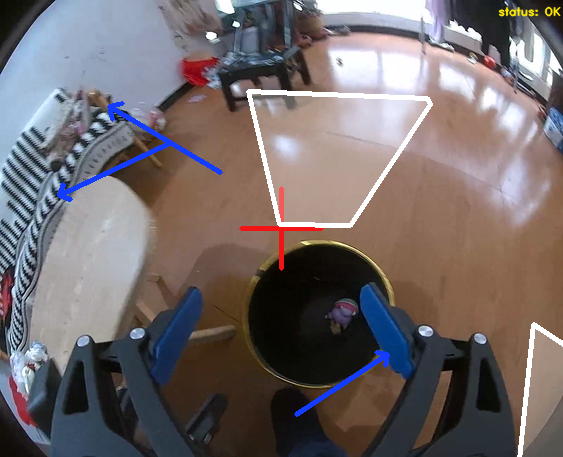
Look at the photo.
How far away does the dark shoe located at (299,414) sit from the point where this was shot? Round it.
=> About 0.38 m
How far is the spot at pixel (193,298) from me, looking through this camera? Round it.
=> About 0.10 m
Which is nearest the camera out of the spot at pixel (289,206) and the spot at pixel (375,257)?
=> The spot at pixel (375,257)
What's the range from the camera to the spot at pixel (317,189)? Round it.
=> About 0.74 m
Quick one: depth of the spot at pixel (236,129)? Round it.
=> About 1.04 m
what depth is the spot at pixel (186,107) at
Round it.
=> About 1.42 m
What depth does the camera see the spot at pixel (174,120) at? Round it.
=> About 1.37 m
